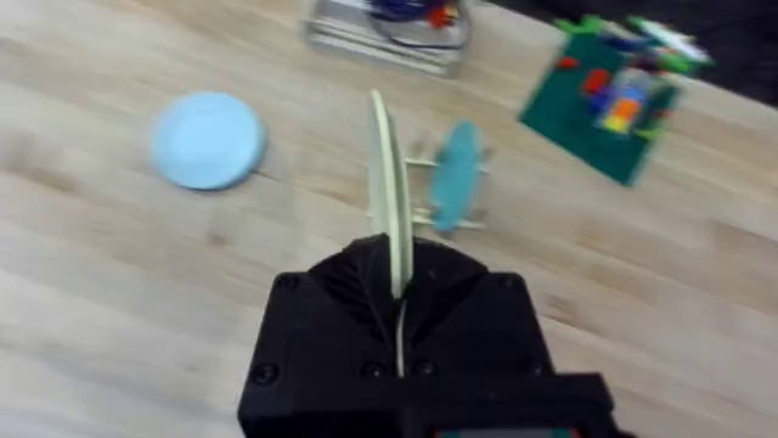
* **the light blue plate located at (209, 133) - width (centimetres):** 11.9
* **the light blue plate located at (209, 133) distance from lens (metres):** 0.494
